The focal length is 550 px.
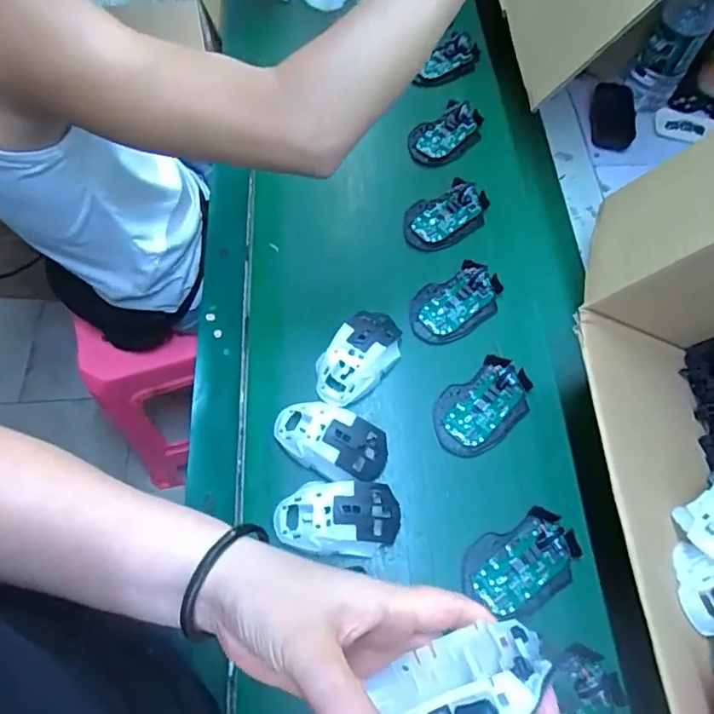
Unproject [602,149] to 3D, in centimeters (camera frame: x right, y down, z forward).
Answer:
(33.8, -28.6, 75.1)

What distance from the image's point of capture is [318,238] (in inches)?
26.78

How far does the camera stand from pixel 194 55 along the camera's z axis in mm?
450

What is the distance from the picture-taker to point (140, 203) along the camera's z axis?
2.266 feet

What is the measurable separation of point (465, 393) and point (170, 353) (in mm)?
557

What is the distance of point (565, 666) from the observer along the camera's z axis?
467 millimetres

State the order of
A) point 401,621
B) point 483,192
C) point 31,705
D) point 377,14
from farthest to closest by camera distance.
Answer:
point 483,192
point 377,14
point 401,621
point 31,705

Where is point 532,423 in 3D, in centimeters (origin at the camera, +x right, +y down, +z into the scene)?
(18.2, 6.8, 56.5)

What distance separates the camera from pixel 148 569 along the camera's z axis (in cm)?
26.7

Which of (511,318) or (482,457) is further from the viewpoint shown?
(511,318)

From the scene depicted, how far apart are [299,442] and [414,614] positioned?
11.40 inches

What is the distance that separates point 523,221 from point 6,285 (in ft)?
4.789

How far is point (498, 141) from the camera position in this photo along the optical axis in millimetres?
744

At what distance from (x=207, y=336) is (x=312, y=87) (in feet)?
0.972

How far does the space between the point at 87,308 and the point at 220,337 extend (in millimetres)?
360

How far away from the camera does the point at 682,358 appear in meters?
0.570

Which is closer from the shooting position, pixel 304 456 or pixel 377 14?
pixel 377 14

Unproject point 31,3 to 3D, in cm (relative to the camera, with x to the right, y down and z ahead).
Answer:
(-26.0, -28.2, 43.6)

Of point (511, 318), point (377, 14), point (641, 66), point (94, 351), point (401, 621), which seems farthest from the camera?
point (94, 351)

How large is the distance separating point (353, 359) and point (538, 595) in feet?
0.927

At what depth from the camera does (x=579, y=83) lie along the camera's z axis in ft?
2.534

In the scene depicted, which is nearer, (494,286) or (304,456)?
(304,456)

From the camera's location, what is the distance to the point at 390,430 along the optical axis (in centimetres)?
56.9
